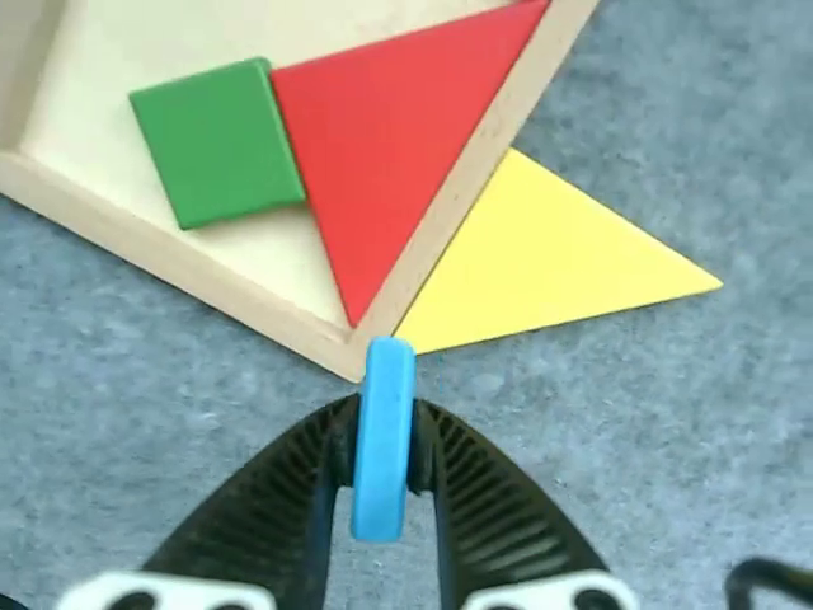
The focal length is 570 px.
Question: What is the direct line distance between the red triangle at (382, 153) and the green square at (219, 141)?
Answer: 1.6 in.

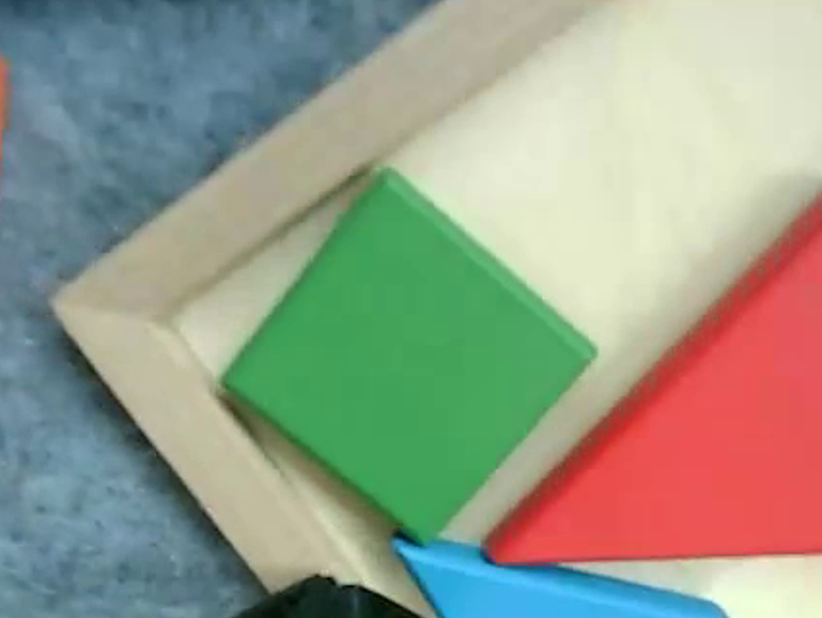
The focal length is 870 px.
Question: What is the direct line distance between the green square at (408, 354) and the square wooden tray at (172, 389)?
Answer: 1.2 in.

